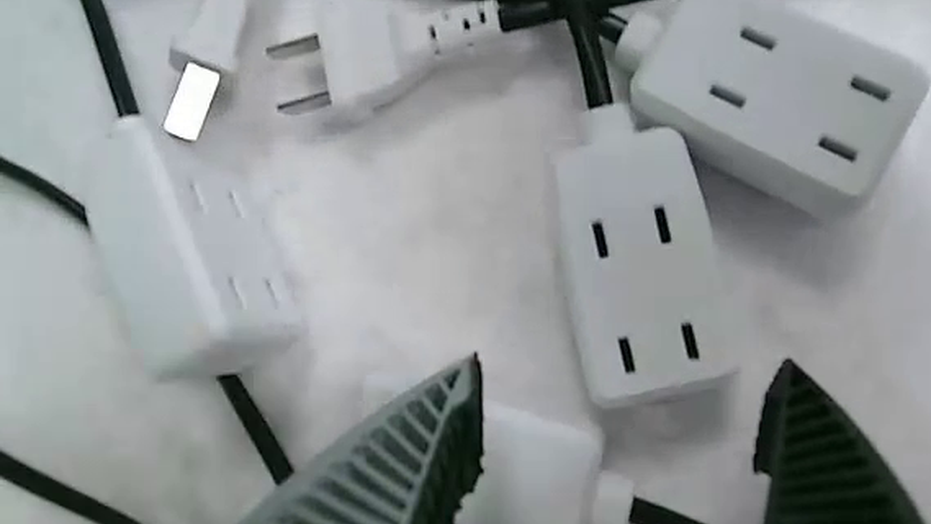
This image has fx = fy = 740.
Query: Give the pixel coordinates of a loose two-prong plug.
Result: (352, 66)
